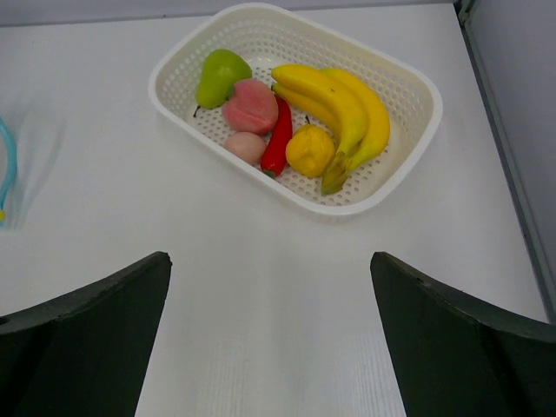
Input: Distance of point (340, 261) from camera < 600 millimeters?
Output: yes
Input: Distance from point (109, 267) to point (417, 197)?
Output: around 408 millimeters
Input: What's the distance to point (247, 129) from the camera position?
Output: around 457 millimeters
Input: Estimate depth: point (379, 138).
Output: around 427 millimeters
